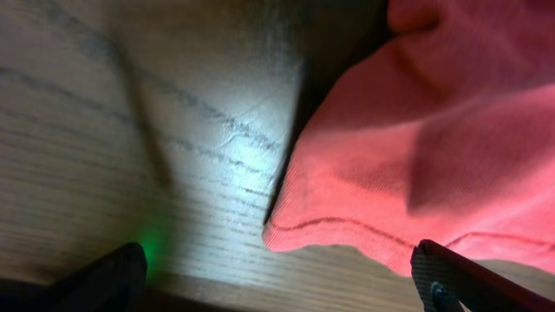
[request] Left or right: which way must the jaws travel to line up with the red cloth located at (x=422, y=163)?
[reply] right
[request] How much more must the gripper move forward for its fingers to be level with the red cloth? Use cm.
[reply] 2.2
[request] How much higher or lower than the tool line is the red cloth, as seen by the wrist camera? Use cm. Positive means down.
[reply] -2.4
